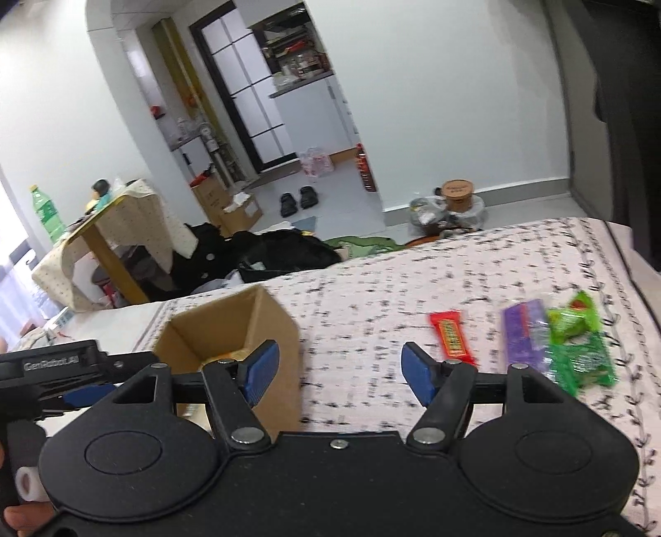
[request] Out of the point at x=416, y=329 and the point at x=271, y=89, which is closer in? Answer in a sentence.
[reply] Between the point at x=416, y=329 and the point at x=271, y=89, the one that comes first in depth is the point at x=416, y=329.
[request] Could you check which is nearer to the camera, the point at x=403, y=105 or the point at x=239, y=207? Answer in a sentence.
[reply] In the comparison between the point at x=403, y=105 and the point at x=239, y=207, the closer to the camera is the point at x=403, y=105.
[request] Am I right that the point at x=352, y=182 is closer to the camera than the point at x=192, y=162, or not? Reply YES or NO.
[reply] YES
[request] Estimate how far the point at x=271, y=89 lies from the point at x=192, y=162 in the physical scene. Answer in a sentence.
[reply] The distance separating the point at x=192, y=162 and the point at x=271, y=89 is roughly 1.04 meters.
[request] Need depth of the point at x=305, y=47 from the camera. Answer in a sentence.
[reply] The estimated depth of the point at x=305, y=47 from the camera is 2.18 meters.
[request] Give the 3D distance separating the point at x=352, y=182 and the point at x=403, y=105. Answer in a sentence.
[reply] Measured in 3D, the distance from the point at x=352, y=182 to the point at x=403, y=105 is 0.92 meters.
